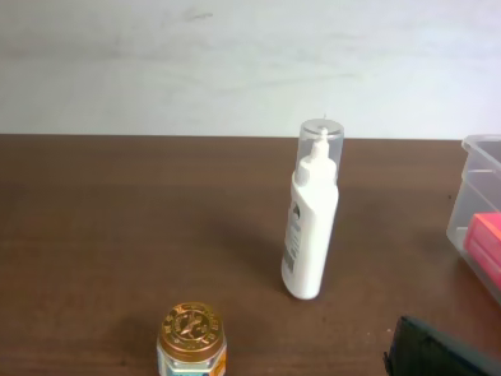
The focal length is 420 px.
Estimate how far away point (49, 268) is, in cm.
37.9
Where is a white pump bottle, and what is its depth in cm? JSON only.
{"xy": [312, 213], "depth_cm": 29.6}
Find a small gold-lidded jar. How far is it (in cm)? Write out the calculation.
Position in the image: (193, 349)
Endpoints: (157, 350), (226, 350)
Apparent span = 226 - 157 = 69 px
Real span: about 4.2 cm
Distance = focal length * real span / apparent span = 420 * 4.2 / 69 = 25.6 cm
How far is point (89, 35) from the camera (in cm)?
57.4
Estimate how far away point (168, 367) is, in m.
0.255
